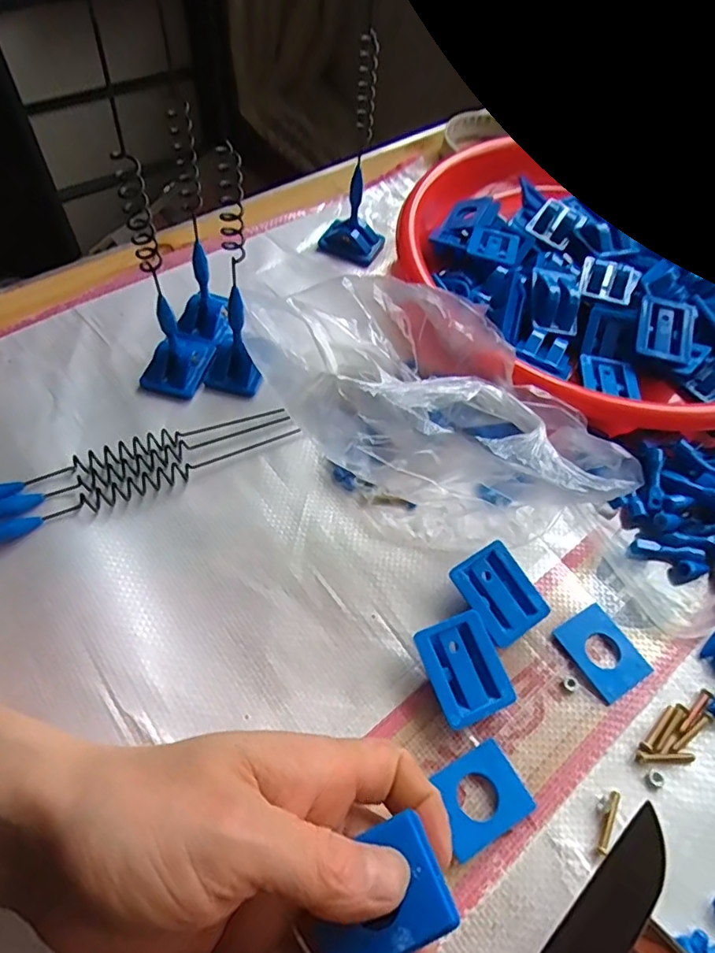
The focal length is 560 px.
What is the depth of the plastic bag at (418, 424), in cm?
31.4
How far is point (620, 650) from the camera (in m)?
0.273
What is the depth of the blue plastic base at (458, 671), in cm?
26.1
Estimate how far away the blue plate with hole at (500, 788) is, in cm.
23.6
